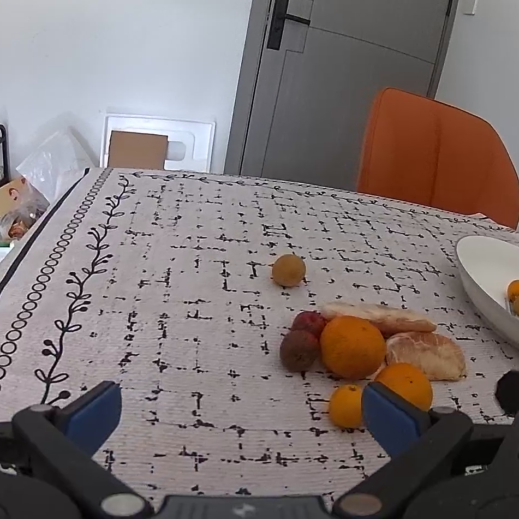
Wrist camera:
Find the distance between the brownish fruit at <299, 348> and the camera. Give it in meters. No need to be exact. It's 0.24 m away.
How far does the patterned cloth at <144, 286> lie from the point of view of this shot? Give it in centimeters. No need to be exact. The patterned cloth at <144, 286> sits about 29 cm away.
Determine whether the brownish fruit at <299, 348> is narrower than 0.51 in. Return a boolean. False
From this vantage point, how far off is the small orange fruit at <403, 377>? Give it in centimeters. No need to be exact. The camera is 22 cm from the small orange fruit at <403, 377>.
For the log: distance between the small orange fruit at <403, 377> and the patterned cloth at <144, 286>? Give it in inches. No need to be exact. Around 7 in.
